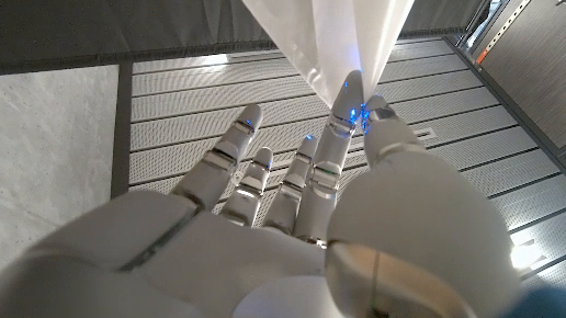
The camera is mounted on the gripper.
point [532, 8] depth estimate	1.44 metres
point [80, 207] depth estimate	1.05 metres
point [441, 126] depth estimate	1.61 metres
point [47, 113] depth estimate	1.01 metres
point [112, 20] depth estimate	0.64 metres
